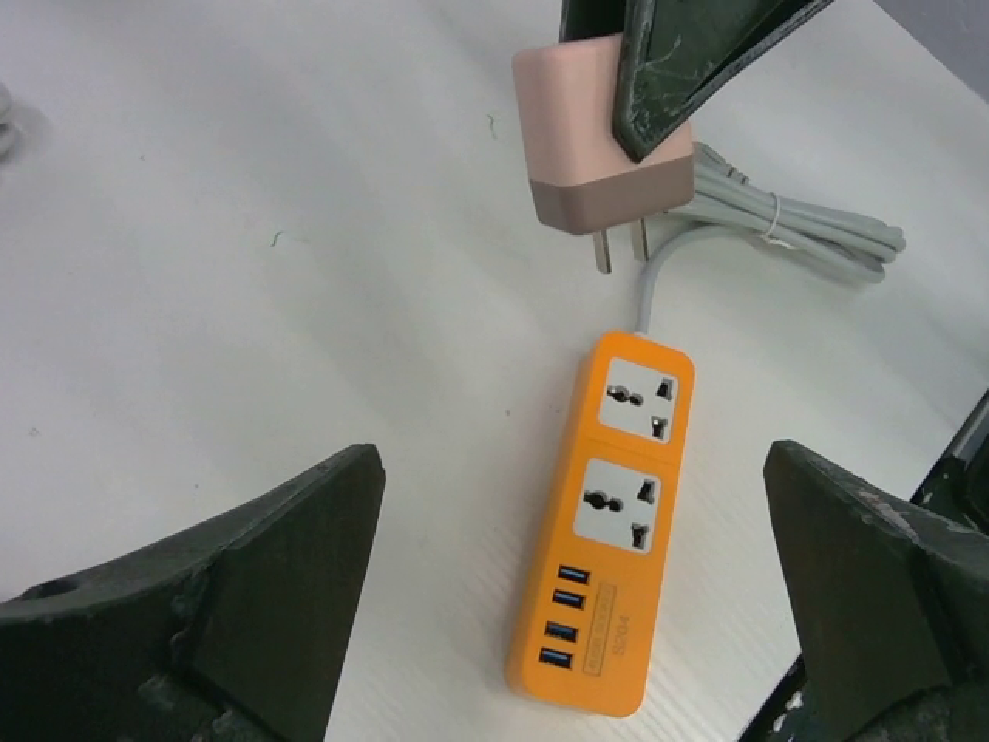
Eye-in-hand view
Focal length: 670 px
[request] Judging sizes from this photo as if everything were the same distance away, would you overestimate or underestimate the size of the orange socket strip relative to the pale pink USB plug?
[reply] underestimate
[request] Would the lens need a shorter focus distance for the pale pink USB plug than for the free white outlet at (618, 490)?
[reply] yes
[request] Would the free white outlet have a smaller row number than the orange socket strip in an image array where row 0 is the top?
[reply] yes
